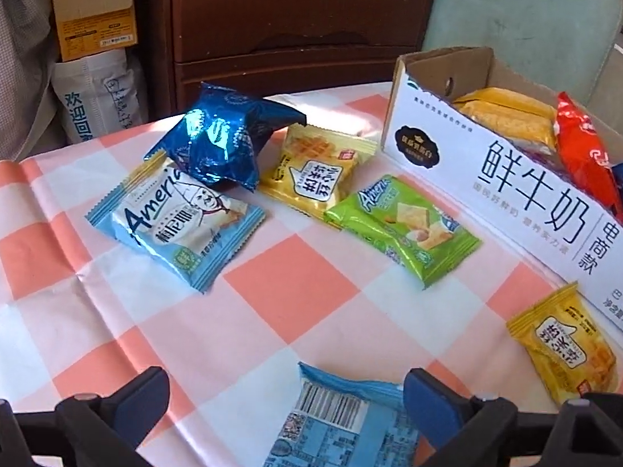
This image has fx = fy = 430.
(1) Which horizontal direction in the camera image points from the light blue packet seen at (338, 433) toward the pale blue cracker packet seen at (178, 227): right or left?
Solution: left
(2) Would a coin placed midway between the light blue packet seen at (338, 433) and the pale blue cracker packet seen at (178, 227) be on the right of the pale blue cracker packet seen at (178, 227) in the photo?
Solution: yes
(3) Tapping the yellow waffle packet seen at (563, 350) on its left side as the camera sees it: will that move the yellow waffle packet seen at (563, 350) away from the green cracker packet seen at (406, 230)?
Solution: yes
(4) Would lifting the green cracker packet seen at (406, 230) straight up in the picture leave it on the left side of the image?
Solution: no
(5) Suppose the picture is drawn on a screen starting at its top row. Which shows up first, the light blue packet seen at (338, 433) or the pale blue cracker packet seen at (178, 227)?
Solution: the pale blue cracker packet
